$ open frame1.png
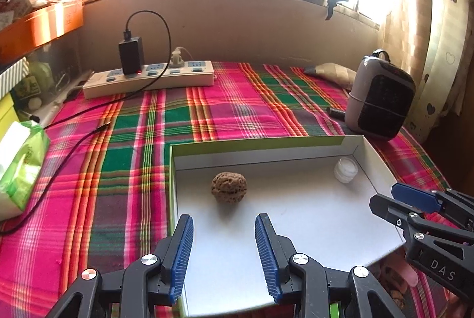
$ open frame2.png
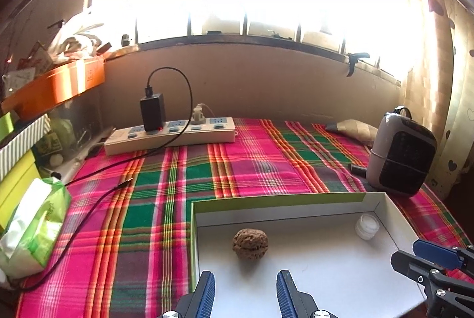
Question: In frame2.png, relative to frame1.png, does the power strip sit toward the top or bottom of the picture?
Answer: bottom

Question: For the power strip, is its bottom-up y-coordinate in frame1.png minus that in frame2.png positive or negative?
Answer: positive

